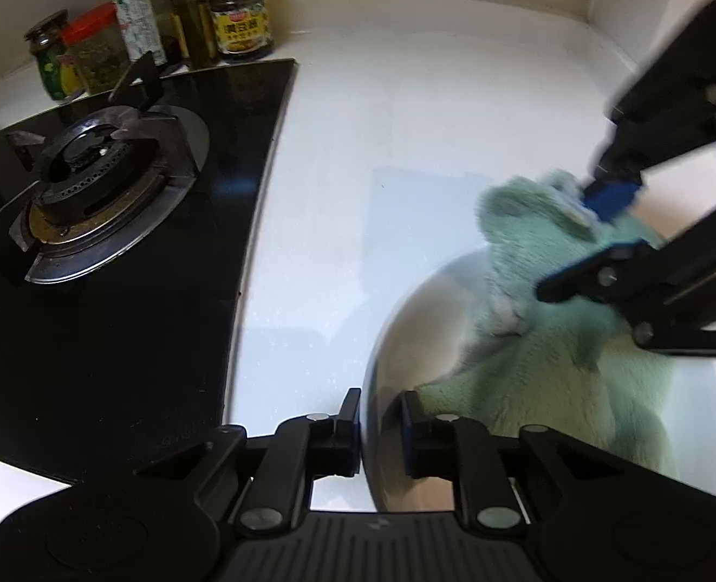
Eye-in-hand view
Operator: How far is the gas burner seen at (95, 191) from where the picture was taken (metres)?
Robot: 0.239 metres.
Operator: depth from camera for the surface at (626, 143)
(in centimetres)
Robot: 12.8 centimetres.
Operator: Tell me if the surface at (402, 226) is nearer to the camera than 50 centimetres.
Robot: Yep.
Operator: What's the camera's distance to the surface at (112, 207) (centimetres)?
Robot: 25.2 centimetres.
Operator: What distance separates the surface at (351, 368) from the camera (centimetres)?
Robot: 20.4 centimetres.
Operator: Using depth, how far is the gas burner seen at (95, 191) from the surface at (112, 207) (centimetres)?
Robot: 1.9 centimetres.
